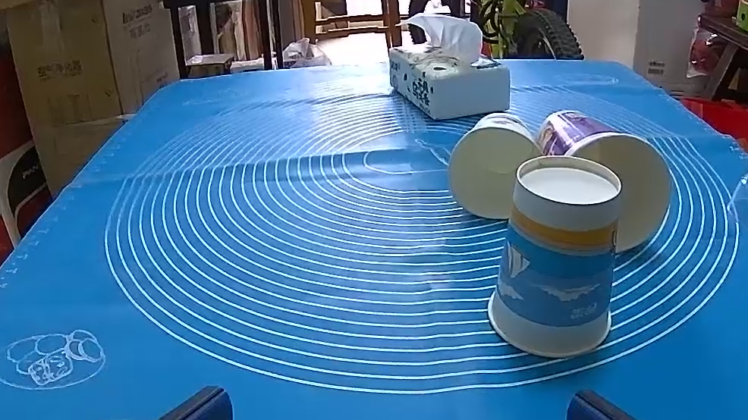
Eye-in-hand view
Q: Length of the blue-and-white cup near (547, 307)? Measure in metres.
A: 0.102m.
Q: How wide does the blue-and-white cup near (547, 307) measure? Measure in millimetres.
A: 55mm.
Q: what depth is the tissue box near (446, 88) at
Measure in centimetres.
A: 54.6cm.
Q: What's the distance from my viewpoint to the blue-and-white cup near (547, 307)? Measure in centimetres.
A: 27.0cm.
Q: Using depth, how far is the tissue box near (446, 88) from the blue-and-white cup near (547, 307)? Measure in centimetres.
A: 33.9cm.
